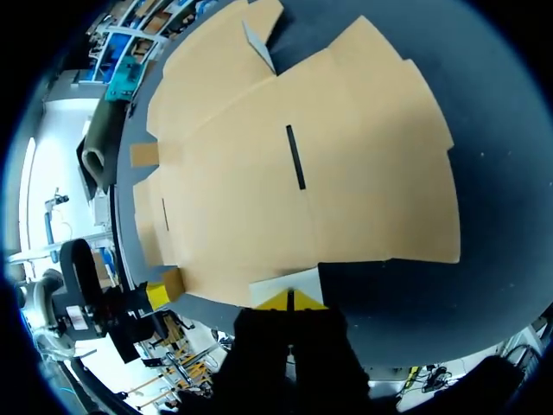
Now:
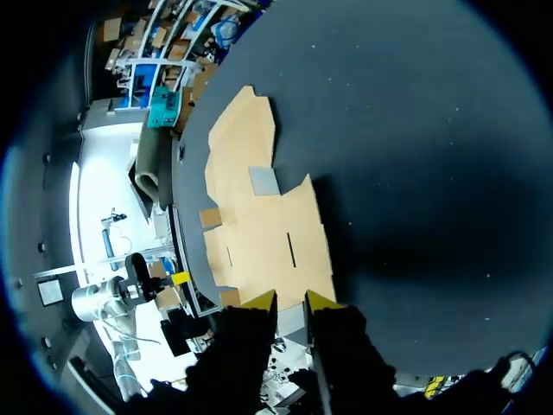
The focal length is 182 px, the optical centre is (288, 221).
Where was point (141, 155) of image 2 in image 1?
[91, 129]
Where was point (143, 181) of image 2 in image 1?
[89, 160]
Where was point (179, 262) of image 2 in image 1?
[117, 252]
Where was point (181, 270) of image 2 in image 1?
[119, 261]
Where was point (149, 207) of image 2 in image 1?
[92, 192]
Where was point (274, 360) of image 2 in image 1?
hidden
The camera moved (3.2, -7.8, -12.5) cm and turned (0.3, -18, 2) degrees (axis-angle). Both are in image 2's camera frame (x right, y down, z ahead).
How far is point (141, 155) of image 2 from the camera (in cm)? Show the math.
Match in image 1: (91, 129)
Lens distortion: too large to triangulate
Depth by eye: about 132.9 cm
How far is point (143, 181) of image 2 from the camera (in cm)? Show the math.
Match in image 1: (89, 160)
Lens distortion: too large to triangulate
Depth by eye: about 146.7 cm
